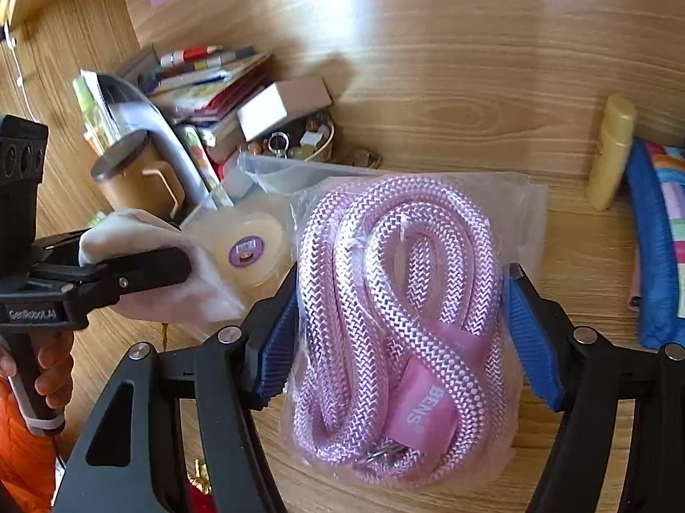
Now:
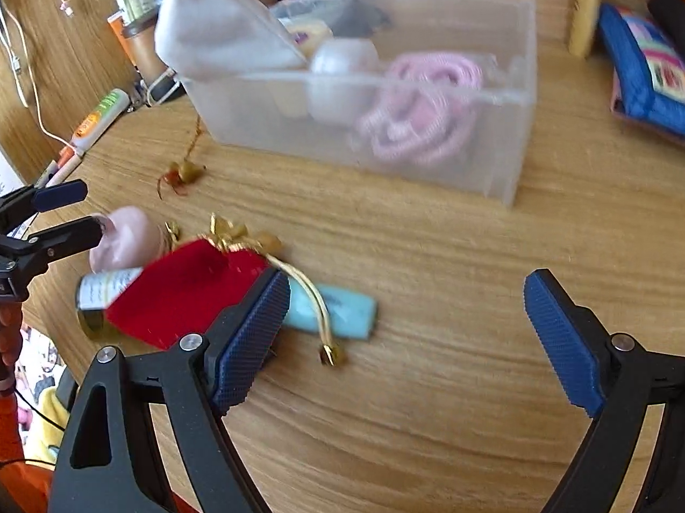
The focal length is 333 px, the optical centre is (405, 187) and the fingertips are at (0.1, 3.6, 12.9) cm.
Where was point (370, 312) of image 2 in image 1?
out of view
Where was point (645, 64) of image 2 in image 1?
[676, 275]
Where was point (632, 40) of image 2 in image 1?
[664, 221]
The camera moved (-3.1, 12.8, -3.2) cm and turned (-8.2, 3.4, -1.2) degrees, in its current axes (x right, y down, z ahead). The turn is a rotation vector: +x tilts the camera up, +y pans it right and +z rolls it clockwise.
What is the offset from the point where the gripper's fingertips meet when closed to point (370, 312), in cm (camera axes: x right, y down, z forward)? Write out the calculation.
In image 1: out of view, so can't triangulate
Depth ≈ 14.5 cm
Right of the camera ≈ -1.6 cm
Down from the camera ≈ 5.8 cm
Offset = (right, down, depth) − fingertips = (-1.6, 5.8, 14.5) − (0.1, 3.6, 12.9) = (-1.7, 2.2, 1.6) cm
Between the fingers? no
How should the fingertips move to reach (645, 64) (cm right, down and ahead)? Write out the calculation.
In image 1: (676, 275)
Lens distortion: too large to triangulate
Depth ≈ 19.1 cm
Right of the camera ≈ 18.3 cm
Down from the camera ≈ -9.3 cm
Offset = (right, down, depth) − fingertips = (18.3, -9.3, 19.1) − (0.1, 3.6, 12.9) = (18.2, -12.9, 6.2) cm
Between the fingers? no
